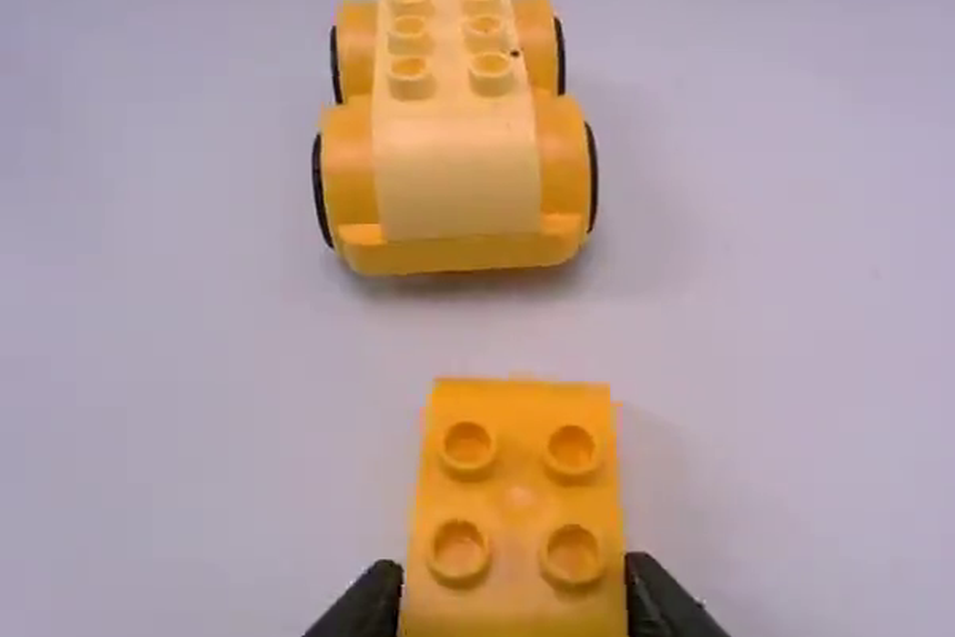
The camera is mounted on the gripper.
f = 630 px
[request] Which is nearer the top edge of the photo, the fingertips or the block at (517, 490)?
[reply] The block at (517, 490)
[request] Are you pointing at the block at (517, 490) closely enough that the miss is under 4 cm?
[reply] Yes
